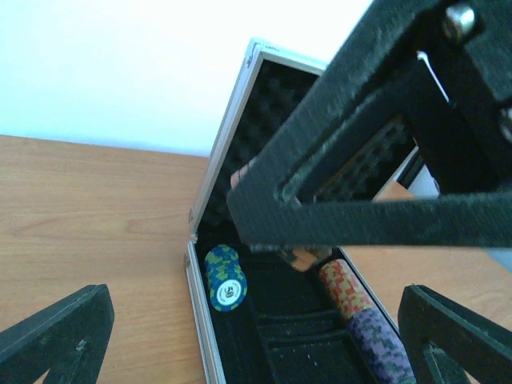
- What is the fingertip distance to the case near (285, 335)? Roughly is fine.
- 0.23 meters
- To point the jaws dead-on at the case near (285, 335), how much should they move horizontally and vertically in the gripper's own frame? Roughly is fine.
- right 0.03 meters; down 0.18 meters
